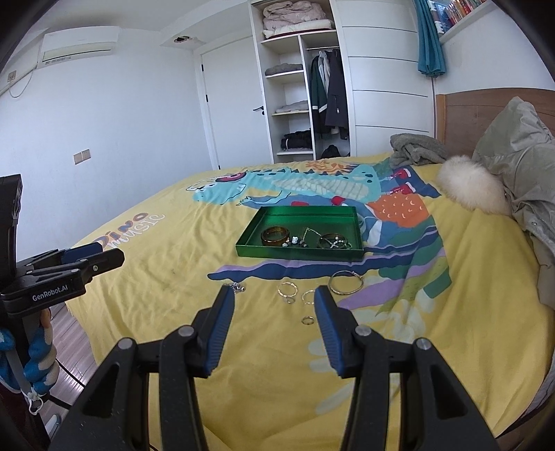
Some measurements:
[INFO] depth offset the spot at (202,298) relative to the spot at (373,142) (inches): -41.2
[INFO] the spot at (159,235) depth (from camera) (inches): 27.2
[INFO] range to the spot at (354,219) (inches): 23.8
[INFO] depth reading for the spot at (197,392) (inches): 9.5
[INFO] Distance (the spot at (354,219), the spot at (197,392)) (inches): 22.9
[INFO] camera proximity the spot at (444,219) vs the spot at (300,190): spot at (444,219)
